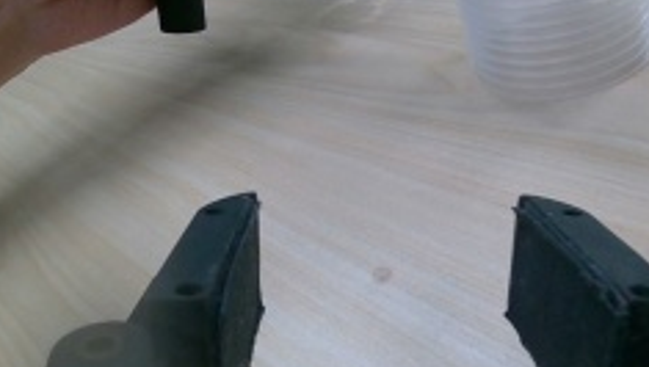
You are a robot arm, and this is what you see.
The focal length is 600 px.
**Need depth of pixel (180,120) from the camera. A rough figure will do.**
Around 0.31 m

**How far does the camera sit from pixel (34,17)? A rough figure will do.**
Around 0.27 m

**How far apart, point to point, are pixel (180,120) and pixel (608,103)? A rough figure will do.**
Around 0.20 m

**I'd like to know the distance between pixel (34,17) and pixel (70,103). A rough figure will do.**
Around 0.12 m

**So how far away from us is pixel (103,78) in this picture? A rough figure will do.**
Around 0.39 m

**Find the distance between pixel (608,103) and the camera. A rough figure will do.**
Around 0.20 m

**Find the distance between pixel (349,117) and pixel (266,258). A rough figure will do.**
Around 0.08 m

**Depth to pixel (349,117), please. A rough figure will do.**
Around 0.25 m

